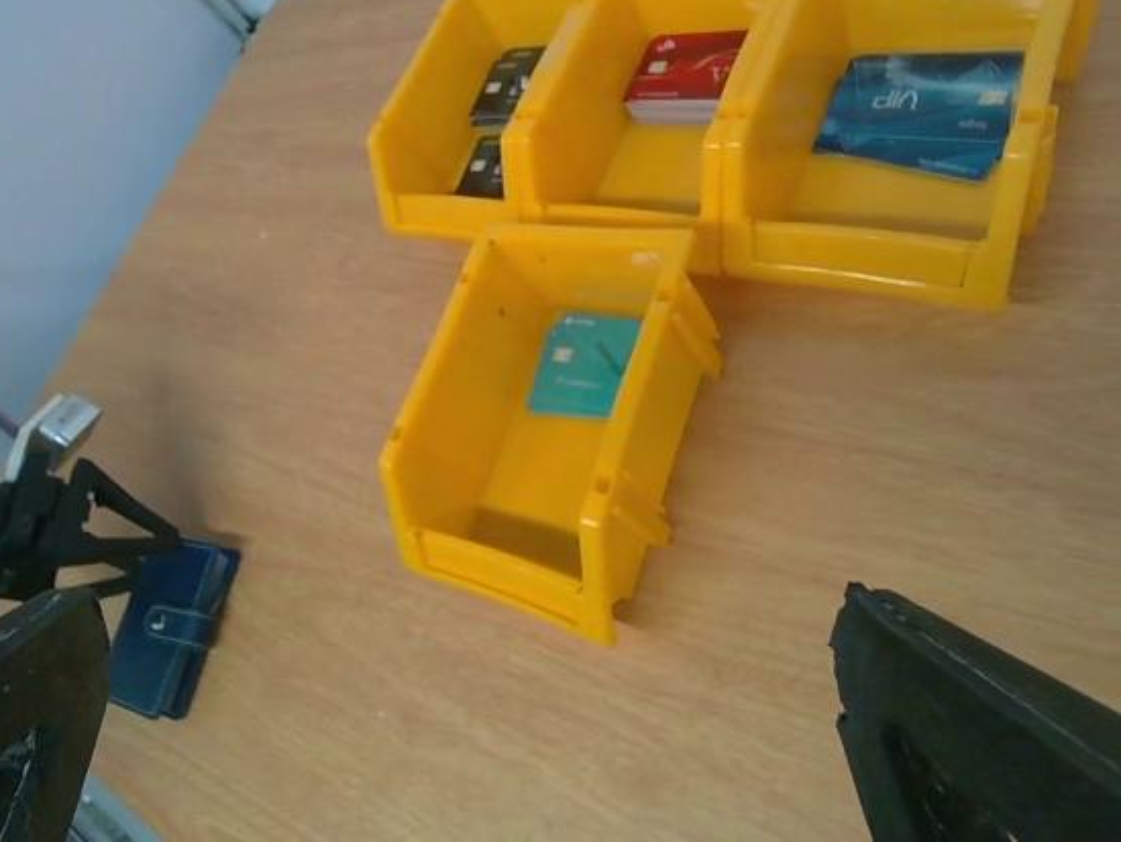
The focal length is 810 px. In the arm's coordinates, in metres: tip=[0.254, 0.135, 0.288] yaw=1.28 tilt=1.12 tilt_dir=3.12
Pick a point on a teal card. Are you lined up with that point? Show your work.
Teal card: pixel (588, 347)
Where the gripper would land if lowered straight down: (831, 803)
Offset right in the picture ≈ -0.073 m
Offset up in the picture ≈ 0.223 m
Picture right, in the arm's axes = (cos(yaw), sin(yaw)) = (cos(1.28), sin(1.28)) = (0.287, 0.958)
Picture up, in the arm's axes = (-sin(yaw), cos(yaw)) = (-0.958, 0.287)
Move = offset right · picture right + offset up · picture up = -0.073 · (0.287, 0.958) + 0.223 · (-0.958, 0.287) = (-0.235, -0.006) m
Goal = tip + move = (0.254, 0.135) + (-0.235, -0.006) = (0.019, 0.129) m
Length of the move = √((-0.235)² + (-0.006)²) = 0.235 m
Lined up (within 0.02 m)? 0.235 ≥ 0.02, so no
